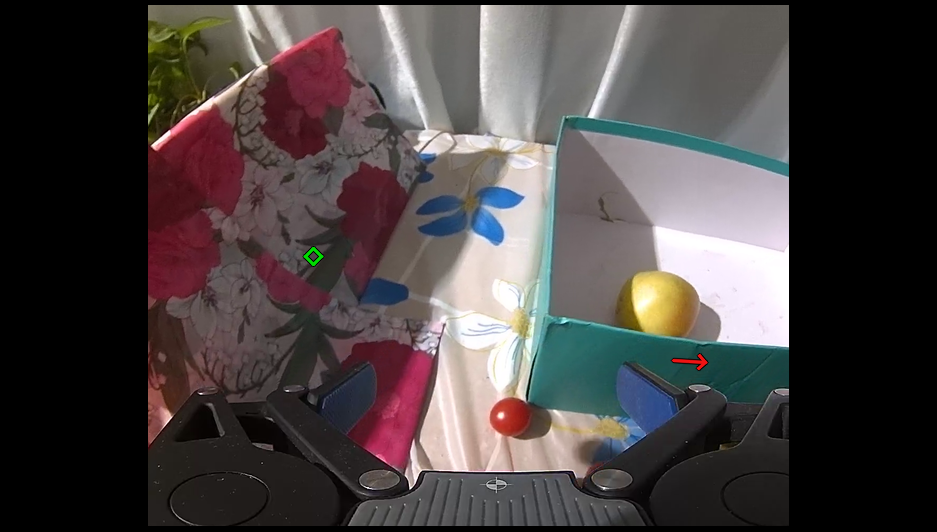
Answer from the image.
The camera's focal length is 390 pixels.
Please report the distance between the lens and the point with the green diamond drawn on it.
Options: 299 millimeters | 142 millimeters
299 millimeters
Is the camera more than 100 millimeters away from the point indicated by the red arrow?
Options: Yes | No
Yes
